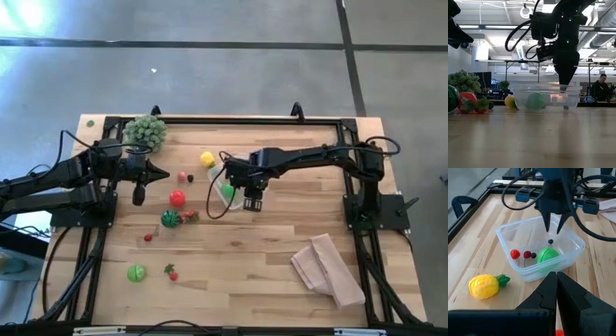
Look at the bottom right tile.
Measured only along the gripper's pointing direction, how far away from the fingertips is the yellow pineapple seen at (486,286)? A rough figure will do. Don't use digits.
Fifteen centimetres

Distance and direction, both horizontal and vertical, from the gripper's aim to the yellow pineapple seen at (486,286)? A rough figure will do. Don't use digits.
Twelve centimetres left / ten centimetres down

